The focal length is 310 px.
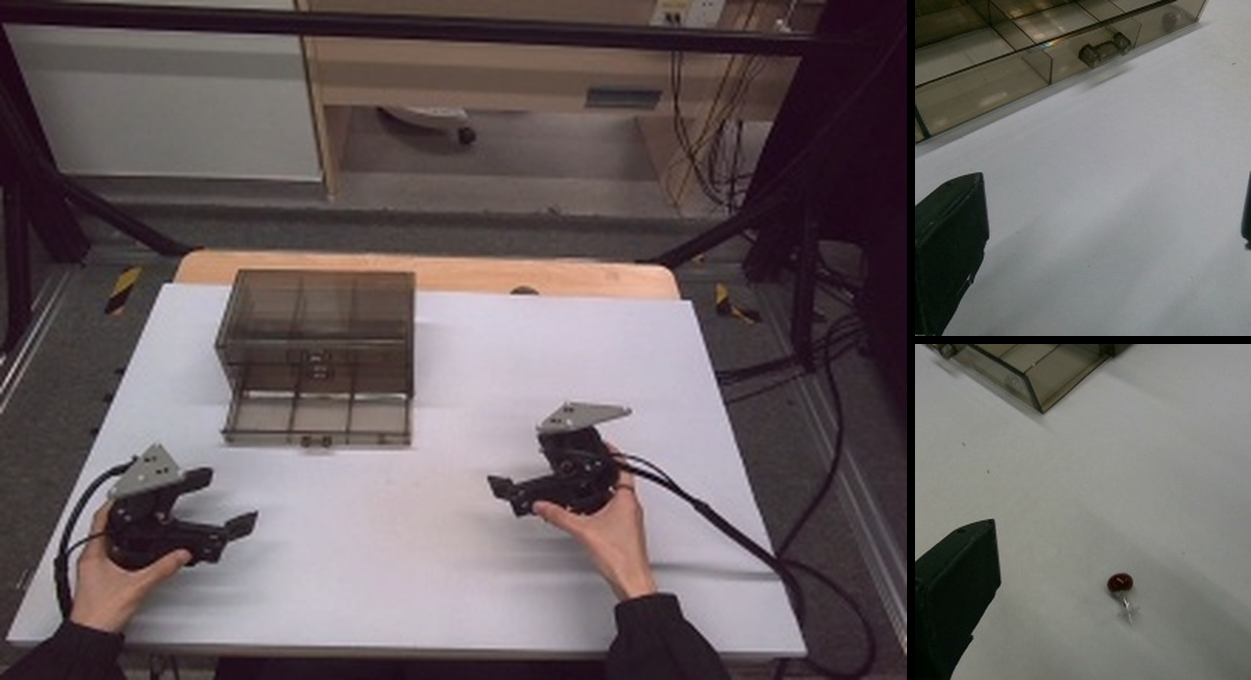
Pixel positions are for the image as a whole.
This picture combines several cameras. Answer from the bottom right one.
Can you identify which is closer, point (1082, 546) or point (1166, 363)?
point (1082, 546)

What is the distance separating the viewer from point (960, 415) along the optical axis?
22.2 centimetres

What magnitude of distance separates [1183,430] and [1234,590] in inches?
3.83

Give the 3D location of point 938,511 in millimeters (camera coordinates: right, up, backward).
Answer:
(-83, 0, -180)

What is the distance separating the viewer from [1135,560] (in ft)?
0.467

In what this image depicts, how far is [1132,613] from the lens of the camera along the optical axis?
0.131 metres

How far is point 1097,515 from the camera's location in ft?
0.521

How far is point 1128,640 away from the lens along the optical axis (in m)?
0.125

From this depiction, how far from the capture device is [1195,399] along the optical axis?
189 millimetres

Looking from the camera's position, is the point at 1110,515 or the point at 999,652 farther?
the point at 1110,515

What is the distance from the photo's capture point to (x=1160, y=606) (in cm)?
13.0

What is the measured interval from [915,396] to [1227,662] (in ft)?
0.892

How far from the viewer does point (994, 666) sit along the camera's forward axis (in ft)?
0.428

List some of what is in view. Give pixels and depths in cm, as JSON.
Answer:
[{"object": "short silver pin", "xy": [1120, 582], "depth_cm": 12.9}]

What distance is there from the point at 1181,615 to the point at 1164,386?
0.148 metres

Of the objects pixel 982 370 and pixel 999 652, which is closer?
pixel 999 652

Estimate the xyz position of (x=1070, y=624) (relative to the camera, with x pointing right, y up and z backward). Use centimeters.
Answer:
(-0.5, -4.9, -13.3)
